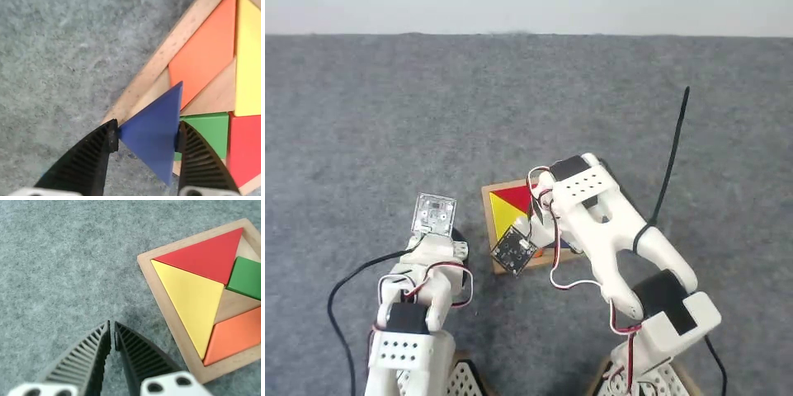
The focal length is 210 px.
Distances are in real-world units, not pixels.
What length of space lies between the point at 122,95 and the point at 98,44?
0.036 m

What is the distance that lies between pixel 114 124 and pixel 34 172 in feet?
0.379

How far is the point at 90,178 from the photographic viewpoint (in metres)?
0.086

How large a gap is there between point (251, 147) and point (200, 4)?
0.100 metres

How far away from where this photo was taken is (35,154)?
0.583ft

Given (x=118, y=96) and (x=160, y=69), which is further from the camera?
(x=118, y=96)

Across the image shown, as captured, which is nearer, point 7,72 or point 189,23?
point 189,23

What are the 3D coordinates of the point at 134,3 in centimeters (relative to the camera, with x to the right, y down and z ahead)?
(0.2, -5.4, 11.7)

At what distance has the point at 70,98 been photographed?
0.149 metres

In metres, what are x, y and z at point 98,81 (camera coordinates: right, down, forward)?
(-0.021, -0.011, 0.141)

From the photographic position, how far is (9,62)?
0.137m

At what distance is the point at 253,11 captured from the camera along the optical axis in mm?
103

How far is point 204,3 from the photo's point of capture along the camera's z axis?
0.105 meters

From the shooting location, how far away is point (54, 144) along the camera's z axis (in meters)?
0.172

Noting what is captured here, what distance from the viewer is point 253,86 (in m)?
0.123

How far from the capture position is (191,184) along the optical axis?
82 millimetres

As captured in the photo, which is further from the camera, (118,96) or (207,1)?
(118,96)

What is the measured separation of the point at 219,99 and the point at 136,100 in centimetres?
5.1

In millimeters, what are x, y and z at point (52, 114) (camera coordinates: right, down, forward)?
(-58, 12, 156)

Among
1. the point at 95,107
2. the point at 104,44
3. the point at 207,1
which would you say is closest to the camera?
the point at 207,1

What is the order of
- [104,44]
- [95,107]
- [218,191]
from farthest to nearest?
1. [95,107]
2. [104,44]
3. [218,191]

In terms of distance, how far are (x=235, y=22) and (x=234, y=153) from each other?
0.288ft

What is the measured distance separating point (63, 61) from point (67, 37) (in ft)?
0.054
